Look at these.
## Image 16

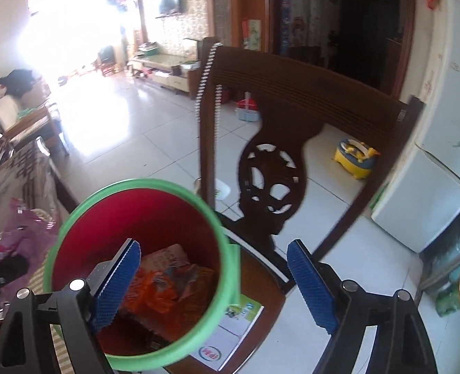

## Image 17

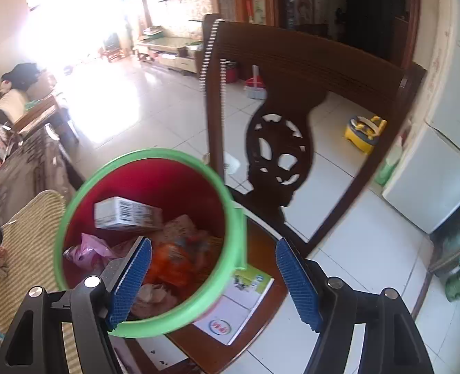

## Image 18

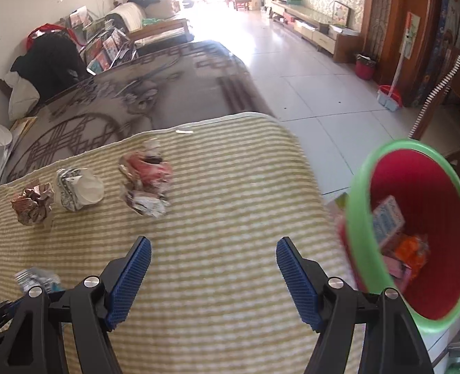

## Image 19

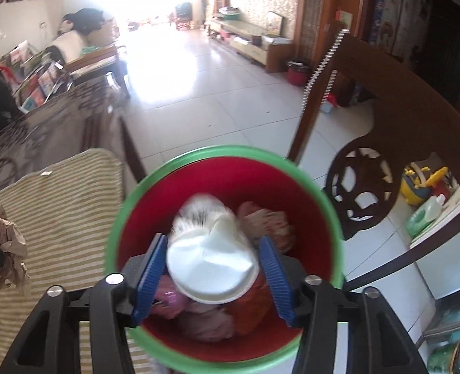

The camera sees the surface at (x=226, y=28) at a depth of 2.57 metres.
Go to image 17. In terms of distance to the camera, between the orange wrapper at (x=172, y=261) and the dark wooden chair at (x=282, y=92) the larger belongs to the dark wooden chair.
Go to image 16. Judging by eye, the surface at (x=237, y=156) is 1.60 metres from the camera.
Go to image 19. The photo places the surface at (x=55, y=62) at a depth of 1.13 metres.
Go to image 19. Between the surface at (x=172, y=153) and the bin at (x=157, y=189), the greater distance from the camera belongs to the surface at (x=172, y=153).
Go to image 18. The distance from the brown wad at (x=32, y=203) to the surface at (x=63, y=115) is 0.34 metres.
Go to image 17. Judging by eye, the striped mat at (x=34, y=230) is 0.27 metres from the camera.
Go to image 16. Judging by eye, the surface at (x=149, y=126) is 1.96 metres from the camera.
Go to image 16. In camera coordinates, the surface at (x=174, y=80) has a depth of 2.38 metres.
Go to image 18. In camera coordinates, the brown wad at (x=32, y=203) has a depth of 0.21 metres.
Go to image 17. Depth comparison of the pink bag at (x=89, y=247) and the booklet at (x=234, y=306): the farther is the booklet.
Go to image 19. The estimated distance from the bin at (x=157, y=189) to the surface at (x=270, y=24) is 2.92 metres.
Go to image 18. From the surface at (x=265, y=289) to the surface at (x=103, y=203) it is 0.23 metres.
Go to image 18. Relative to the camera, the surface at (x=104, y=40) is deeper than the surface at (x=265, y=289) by 0.84 metres.
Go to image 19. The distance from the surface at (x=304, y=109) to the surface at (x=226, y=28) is 3.11 metres.
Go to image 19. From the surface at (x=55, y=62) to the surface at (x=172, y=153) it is 1.44 metres.
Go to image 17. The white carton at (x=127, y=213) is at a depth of 0.28 metres.
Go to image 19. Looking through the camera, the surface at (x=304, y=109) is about 0.42 metres away.
